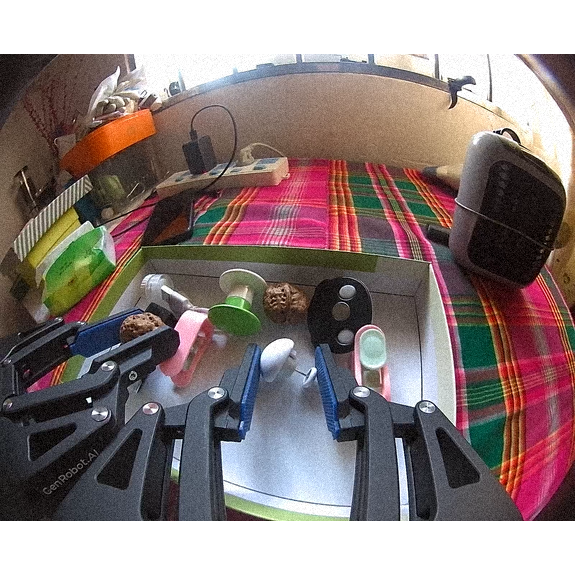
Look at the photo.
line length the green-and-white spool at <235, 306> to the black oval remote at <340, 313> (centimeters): 6
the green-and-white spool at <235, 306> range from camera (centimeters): 13
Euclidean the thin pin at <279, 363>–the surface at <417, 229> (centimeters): 21
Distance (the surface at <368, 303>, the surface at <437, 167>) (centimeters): 35
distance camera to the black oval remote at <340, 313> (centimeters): 12
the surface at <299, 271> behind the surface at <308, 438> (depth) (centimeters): 5
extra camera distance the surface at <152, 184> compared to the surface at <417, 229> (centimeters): 23
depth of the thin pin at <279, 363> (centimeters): 11
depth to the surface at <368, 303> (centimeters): 12
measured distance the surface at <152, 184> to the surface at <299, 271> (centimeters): 52
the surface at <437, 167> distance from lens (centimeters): 27
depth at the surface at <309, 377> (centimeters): 11
